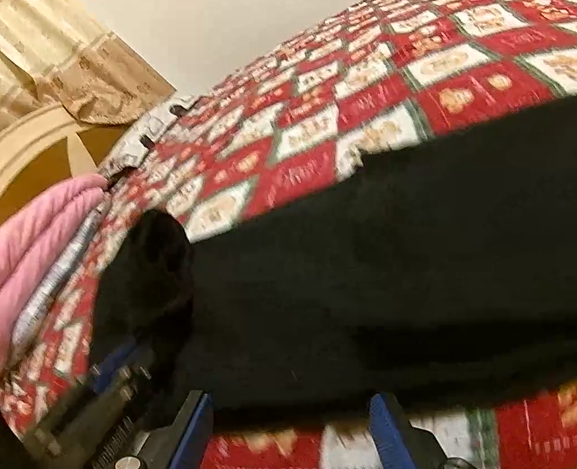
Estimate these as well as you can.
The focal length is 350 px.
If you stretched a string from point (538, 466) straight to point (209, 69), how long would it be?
254.5 cm
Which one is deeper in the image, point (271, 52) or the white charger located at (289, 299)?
can't see any white charger
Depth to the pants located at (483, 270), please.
12.9 cm
